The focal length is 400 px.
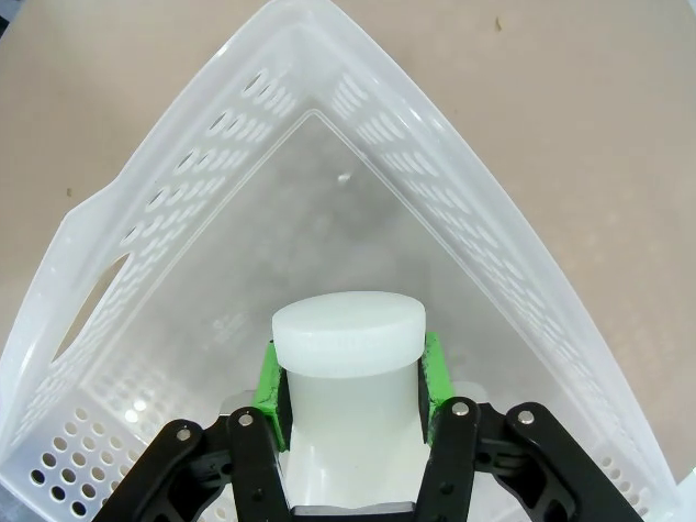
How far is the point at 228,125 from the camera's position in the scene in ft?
0.313

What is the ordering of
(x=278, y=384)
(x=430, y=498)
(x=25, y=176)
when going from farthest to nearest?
(x=25, y=176) → (x=278, y=384) → (x=430, y=498)

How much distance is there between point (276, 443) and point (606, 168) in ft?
0.579

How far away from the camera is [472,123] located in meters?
0.147

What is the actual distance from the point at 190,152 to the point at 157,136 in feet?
0.037

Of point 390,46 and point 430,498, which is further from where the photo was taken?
point 390,46

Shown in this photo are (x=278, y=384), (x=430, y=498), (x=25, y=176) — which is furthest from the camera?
(x=25, y=176)

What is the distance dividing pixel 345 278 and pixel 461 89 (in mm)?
90

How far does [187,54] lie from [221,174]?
0.056m

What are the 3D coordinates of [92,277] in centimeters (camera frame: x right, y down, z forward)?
(-7.0, 0.4, 9.4)

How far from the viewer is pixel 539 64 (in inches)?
5.51

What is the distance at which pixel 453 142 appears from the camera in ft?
0.245

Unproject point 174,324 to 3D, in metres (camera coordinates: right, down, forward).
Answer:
(-0.079, 0.028, 0.167)

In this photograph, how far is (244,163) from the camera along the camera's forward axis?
142 millimetres

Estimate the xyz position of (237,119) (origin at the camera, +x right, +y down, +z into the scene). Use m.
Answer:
(-0.029, -0.037, 0.096)

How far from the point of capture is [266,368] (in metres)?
0.130

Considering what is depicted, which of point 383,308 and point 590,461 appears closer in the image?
point 590,461

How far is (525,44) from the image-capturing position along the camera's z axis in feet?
0.450

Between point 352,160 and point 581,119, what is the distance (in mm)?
104

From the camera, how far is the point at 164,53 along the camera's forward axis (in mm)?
133

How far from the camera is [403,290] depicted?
0.545ft

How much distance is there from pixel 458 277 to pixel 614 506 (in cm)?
11.6

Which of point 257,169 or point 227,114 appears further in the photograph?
point 257,169
